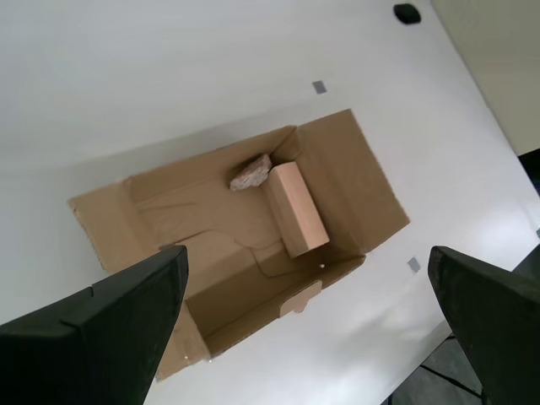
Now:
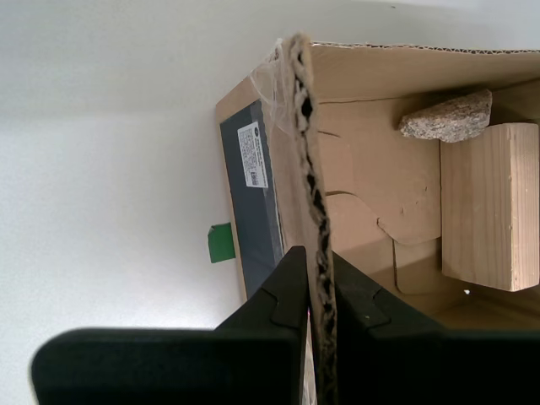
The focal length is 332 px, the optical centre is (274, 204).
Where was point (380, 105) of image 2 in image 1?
[215, 180]
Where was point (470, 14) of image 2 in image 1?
[256, 117]
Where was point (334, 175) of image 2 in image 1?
[195, 224]
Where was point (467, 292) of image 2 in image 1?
[322, 266]
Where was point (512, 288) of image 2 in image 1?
[309, 248]
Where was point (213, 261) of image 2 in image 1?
hidden
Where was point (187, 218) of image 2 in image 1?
hidden
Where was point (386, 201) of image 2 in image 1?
[237, 227]
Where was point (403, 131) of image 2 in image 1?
[232, 188]
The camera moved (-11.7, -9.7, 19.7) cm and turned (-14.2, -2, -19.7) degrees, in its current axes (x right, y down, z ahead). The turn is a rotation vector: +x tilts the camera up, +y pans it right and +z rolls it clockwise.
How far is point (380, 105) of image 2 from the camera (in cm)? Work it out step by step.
Same point in image 1: (215, 180)
Lens distortion: small
With the camera's turn undone = (215, 180) rotated by (14.2, 2, 19.7) degrees = (250, 78)
Disparity in x = 250 - 380 = -130 px
Pixels from centre = 250 - 274 = -24 px
Depth = (focal length * move right - pixels from centre * move ahead) / disparity = (332 * (-11.7) - (-24) * 19.7) / (-130) = (-3884.4 - (-472.8)) / (-130) = -3411.6 / (-130) = 26.2 cm
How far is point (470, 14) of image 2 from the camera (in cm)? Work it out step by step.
Same point in image 1: (256, 117)
Lens distortion: small
With the camera's turn undone = (256, 117) rotated by (14.2, 2, 19.7) degrees = (315, 23)
Disparity in x = 315 - 470 = -155 px
Pixels from centre = 315 - 274 = 41 px
Depth = (focal length * move right - pixels from centre * move ahead) / disparity = (332 * (-11.7) - 41 * 19.7) / (-155) = (-3884.4 - 807.7) / (-155) = -4692.1 / (-155) = 30.3 cm
